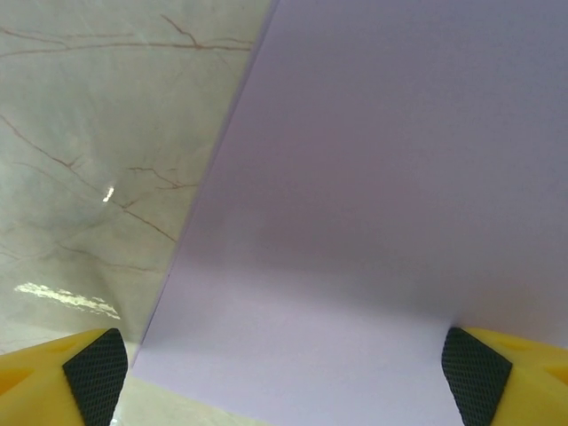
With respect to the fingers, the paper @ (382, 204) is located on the right.
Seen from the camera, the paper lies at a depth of 3.0 inches.
